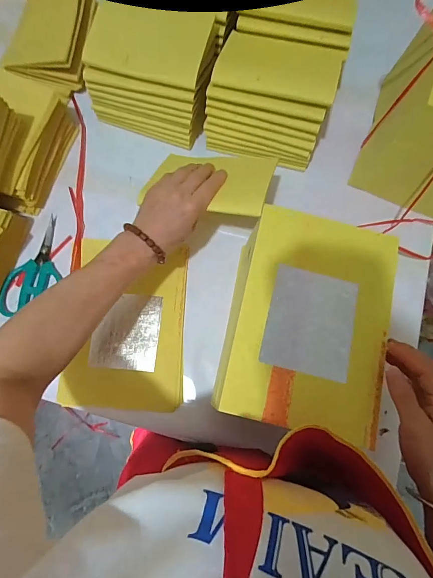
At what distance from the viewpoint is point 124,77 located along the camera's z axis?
1.515 feet

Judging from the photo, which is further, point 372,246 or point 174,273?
point 174,273

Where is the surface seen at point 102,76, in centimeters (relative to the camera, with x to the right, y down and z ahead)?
(-15.8, -29.4, 46.8)

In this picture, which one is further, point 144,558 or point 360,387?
point 360,387

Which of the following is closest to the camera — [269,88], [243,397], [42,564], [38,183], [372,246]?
[42,564]

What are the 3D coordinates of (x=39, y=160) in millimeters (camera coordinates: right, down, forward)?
(-253, -183, 483)

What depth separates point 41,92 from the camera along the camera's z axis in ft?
1.696

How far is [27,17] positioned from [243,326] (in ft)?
2.056

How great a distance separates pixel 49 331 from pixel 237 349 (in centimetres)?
17.5

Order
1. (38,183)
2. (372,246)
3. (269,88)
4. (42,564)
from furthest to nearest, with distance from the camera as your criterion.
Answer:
(38,183) > (269,88) > (372,246) > (42,564)

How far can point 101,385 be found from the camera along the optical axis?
1.453 ft

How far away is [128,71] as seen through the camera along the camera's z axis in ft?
1.491

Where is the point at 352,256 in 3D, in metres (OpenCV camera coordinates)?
(0.146, -0.035, 0.363)

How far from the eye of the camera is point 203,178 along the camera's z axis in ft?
1.310

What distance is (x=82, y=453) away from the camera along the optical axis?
123.9 cm

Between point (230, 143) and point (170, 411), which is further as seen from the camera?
point (230, 143)

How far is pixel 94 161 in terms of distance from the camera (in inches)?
21.00

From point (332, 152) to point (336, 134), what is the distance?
1.50 inches

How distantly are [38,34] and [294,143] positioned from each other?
1.541 ft

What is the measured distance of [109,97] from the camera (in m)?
0.496

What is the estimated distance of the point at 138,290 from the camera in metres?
0.478

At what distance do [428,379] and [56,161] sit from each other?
560 millimetres

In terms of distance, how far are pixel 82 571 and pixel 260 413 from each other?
0.194 meters
